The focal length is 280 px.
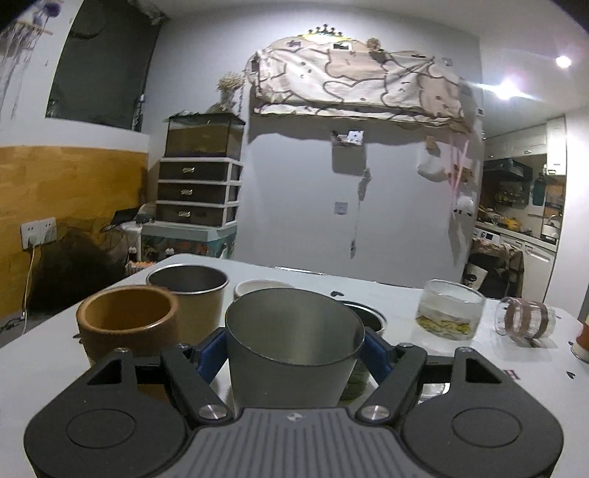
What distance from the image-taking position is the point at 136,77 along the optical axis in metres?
1.011

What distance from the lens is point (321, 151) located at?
1.106m

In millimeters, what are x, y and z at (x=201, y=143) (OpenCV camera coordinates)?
(-379, -513, 1002)

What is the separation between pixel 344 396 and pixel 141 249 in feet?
3.416

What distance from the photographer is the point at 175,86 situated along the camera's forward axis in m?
1.088

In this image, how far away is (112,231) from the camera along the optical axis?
95.2 centimetres

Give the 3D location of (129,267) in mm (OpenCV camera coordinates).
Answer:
(-612, -3, 892)

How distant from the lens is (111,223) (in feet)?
3.324

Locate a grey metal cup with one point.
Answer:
(291, 349)

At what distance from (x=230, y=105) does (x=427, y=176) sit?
3.049 ft

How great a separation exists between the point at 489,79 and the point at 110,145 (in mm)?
2301

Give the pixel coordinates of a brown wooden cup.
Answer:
[127,324]

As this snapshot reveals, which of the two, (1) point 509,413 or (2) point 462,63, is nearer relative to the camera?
(1) point 509,413

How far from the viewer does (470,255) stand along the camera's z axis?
1.182 metres

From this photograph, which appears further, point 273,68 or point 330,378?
point 273,68

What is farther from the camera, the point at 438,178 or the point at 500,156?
the point at 500,156

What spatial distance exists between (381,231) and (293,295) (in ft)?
3.548

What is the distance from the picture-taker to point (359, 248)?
1202 millimetres

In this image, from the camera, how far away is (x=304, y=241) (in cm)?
123.0

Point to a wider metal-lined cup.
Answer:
(190,291)
